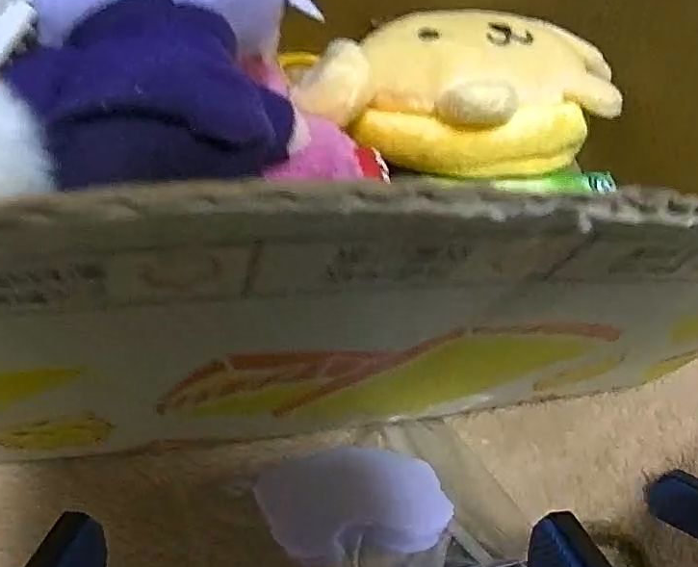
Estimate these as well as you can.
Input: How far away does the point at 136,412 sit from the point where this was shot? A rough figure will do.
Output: 0.10 meters or so.
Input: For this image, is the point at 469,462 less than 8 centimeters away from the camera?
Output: Nope
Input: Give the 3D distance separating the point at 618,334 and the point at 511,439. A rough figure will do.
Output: Roughly 0.06 meters in a straight line.
